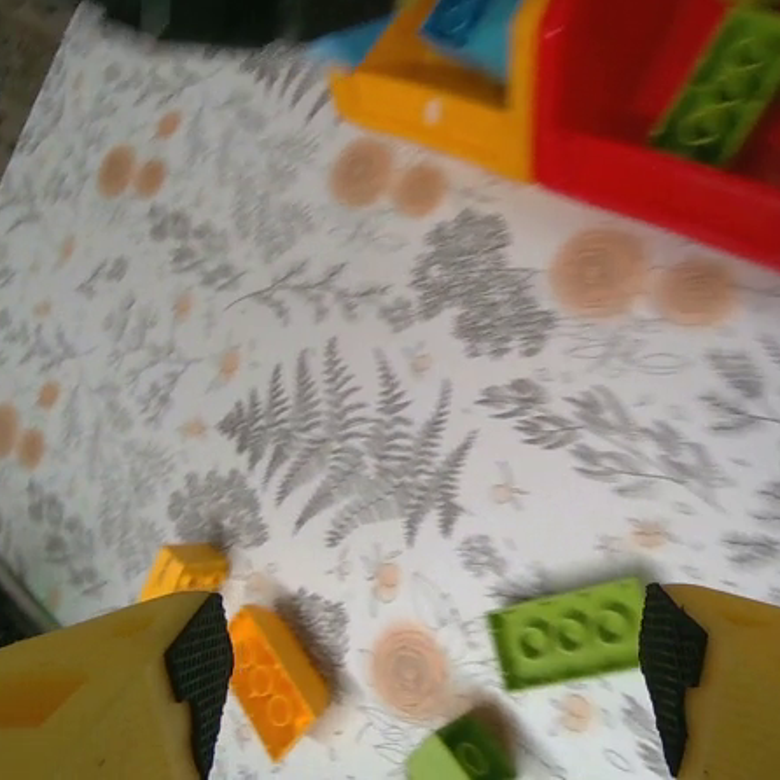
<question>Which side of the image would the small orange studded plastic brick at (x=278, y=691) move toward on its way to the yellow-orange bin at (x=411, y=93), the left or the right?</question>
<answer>right</answer>
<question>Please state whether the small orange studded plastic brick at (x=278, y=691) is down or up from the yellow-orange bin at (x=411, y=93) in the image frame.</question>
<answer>down</answer>
